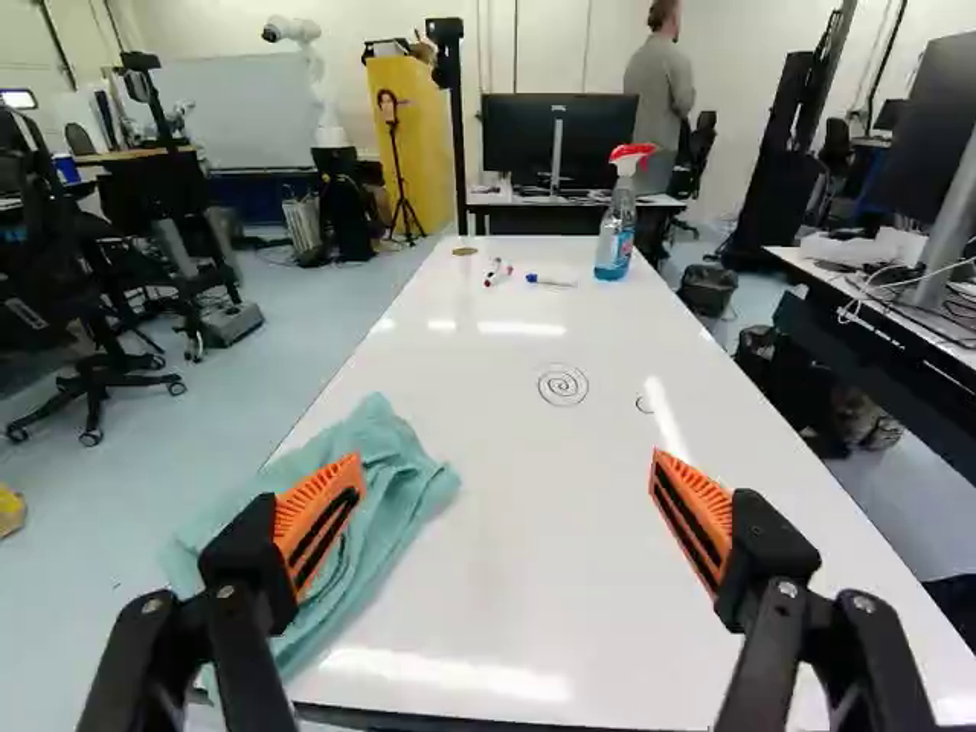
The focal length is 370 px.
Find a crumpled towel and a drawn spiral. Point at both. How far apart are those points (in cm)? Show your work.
Crumpled towel: at (395, 473), depth: about 32.8 cm
Drawn spiral: at (561, 386), depth: about 50.2 cm
Difference across the image: about 19.3 cm
Depth difference = 50.2 - 32.8 = 17.4 cm
Distance = sqrt(difference across the image^2 + depth difference^2) = sqrt(19.3^2 + 17.4^2) = 26.0 cm
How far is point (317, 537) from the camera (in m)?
0.141
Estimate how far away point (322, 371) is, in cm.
196.0
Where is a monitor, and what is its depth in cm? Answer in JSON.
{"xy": [558, 138], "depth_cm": 177.9}
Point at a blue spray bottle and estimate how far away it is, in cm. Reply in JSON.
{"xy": [615, 227], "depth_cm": 79.2}
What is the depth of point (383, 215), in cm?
405.1
